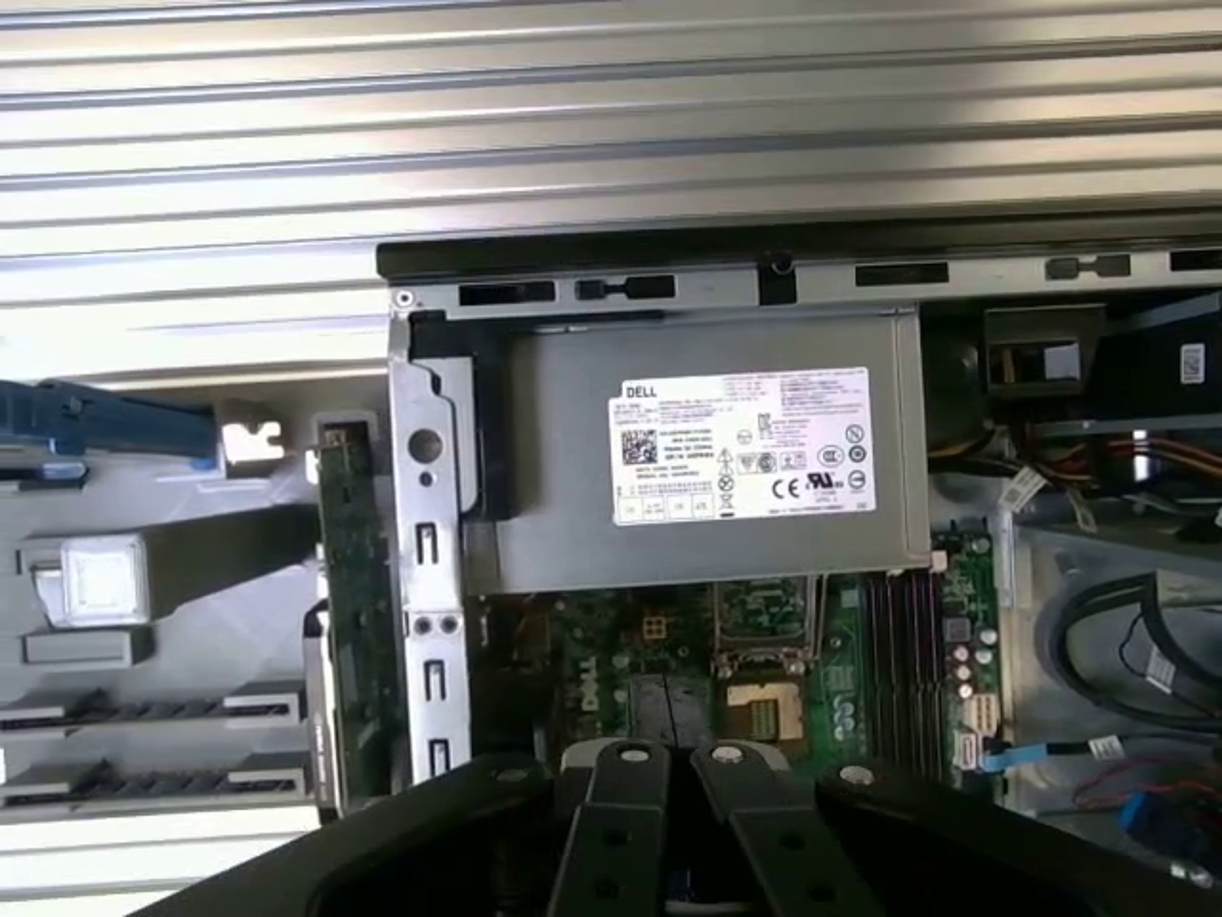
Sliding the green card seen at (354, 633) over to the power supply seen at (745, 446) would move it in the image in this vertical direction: up.
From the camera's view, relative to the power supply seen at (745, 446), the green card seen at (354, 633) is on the left.
